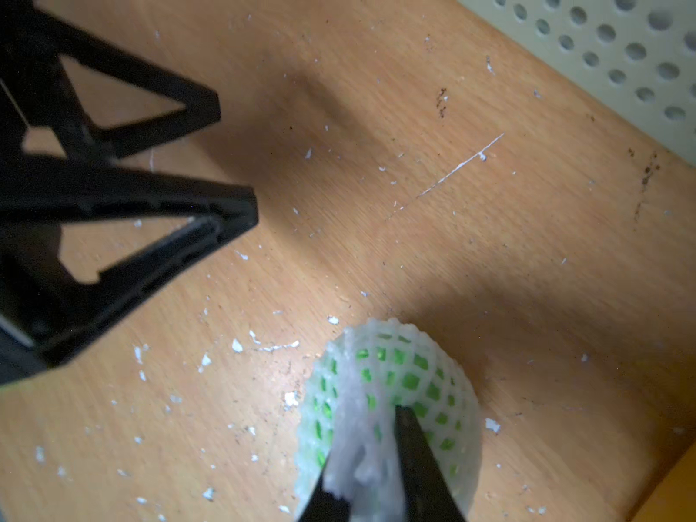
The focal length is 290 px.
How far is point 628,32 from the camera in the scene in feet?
0.392

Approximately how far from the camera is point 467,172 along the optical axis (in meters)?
0.170

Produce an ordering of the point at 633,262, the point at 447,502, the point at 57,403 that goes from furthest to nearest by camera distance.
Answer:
the point at 57,403 → the point at 633,262 → the point at 447,502

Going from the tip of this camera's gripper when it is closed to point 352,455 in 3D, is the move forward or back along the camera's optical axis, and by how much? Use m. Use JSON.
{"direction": "back", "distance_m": 0.020}

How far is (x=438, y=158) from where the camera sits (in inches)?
6.95

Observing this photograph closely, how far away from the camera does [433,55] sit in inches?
7.32

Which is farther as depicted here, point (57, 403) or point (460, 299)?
point (57, 403)

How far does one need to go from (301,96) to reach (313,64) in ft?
0.079

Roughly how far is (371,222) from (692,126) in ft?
0.530

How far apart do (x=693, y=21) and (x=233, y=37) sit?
275 mm

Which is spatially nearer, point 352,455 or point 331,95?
point 352,455

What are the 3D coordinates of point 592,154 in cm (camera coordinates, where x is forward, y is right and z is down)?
(15.0, 13.6, -5.5)

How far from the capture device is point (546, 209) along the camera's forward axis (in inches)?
6.06

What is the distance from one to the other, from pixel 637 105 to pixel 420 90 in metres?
0.115

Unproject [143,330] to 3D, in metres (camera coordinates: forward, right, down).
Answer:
(0.230, -0.150, 0.048)

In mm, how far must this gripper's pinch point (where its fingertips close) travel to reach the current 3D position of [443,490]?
34

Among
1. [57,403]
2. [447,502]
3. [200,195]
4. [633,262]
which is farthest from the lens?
[57,403]

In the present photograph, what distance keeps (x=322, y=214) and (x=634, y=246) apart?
176mm

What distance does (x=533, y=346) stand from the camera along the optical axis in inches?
5.84

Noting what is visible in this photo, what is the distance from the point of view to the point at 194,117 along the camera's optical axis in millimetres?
173

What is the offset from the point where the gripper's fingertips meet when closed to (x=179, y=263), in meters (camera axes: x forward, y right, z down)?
(0.018, -0.070, -0.049)

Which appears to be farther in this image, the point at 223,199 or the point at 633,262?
the point at 633,262

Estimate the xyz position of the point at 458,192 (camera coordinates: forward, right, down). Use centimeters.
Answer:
(17.0, 6.7, -3.8)

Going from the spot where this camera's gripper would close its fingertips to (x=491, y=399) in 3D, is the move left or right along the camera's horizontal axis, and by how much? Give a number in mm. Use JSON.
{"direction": "right", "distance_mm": 69}

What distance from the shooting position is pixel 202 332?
0.702ft

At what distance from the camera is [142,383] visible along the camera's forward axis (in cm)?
22.5

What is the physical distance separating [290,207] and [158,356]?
0.457 ft
